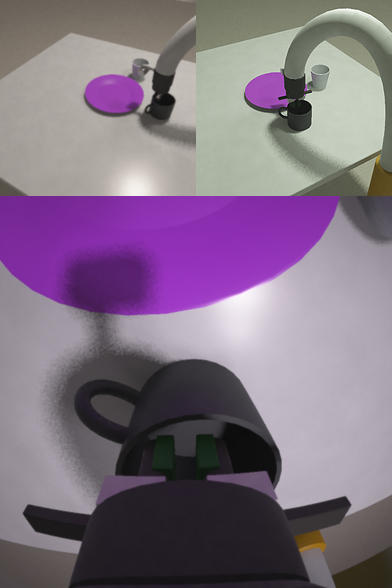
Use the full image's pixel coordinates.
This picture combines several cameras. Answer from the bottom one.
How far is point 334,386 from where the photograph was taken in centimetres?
18.3

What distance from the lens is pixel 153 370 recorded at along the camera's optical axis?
6.60 inches

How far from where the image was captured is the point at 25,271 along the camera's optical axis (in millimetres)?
110

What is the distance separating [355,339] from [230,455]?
14.6 cm

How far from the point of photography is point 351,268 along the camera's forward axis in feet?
0.46

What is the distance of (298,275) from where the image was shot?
0.14 metres

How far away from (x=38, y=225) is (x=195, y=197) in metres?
0.11

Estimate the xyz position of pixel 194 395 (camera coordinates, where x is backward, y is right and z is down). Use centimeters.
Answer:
(-11.4, -0.1, 0.2)

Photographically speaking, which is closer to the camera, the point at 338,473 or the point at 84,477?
the point at 84,477

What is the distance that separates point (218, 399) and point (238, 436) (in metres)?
0.09

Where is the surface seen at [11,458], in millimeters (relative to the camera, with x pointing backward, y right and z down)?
(-200, -210, 76)

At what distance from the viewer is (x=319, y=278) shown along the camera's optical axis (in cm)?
14.3

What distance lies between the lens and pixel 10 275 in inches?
4.89

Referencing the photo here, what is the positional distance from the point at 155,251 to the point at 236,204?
0.06 m

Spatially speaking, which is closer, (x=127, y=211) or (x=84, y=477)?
(x=127, y=211)

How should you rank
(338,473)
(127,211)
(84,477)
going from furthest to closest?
(338,473)
(84,477)
(127,211)

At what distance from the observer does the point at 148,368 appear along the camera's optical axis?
16.7cm
